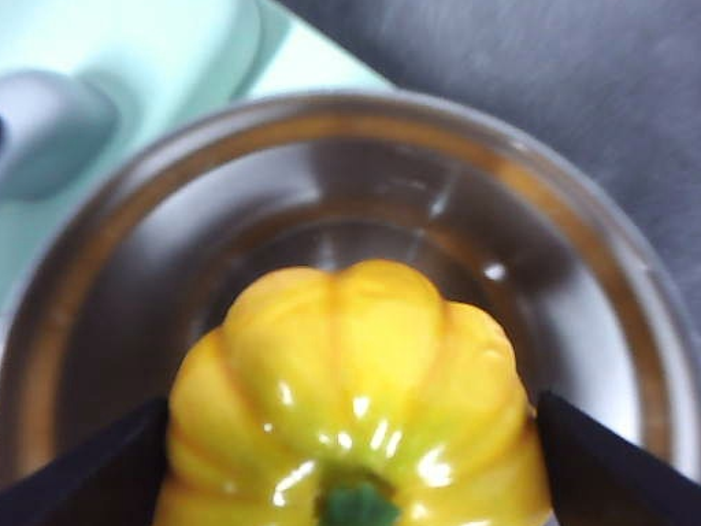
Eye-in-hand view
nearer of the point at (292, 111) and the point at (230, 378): The point at (230, 378).
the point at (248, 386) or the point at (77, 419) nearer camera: The point at (248, 386).
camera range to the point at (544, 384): 15.7 cm.
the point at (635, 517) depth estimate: 8.4 cm.
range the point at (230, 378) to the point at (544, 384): 9.1 cm.
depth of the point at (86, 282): 13.6 cm.
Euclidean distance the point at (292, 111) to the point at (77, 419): 8.8 cm.
